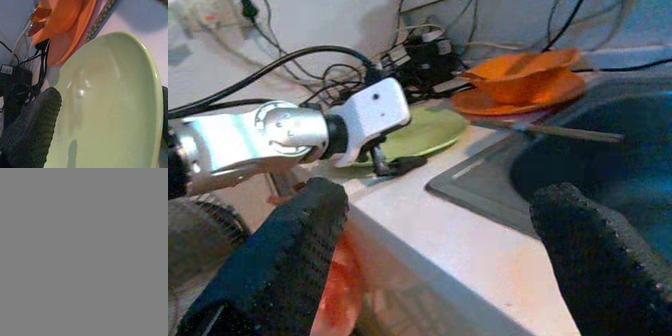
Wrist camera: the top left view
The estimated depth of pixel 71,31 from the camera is 10.5 inches.
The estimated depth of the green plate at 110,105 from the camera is 5.0 inches.
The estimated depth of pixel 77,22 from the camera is 9.9 inches.
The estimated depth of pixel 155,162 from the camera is 2.6 inches.
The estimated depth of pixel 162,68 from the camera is 4.0 inches.
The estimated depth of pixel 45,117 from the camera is 3.1 inches.
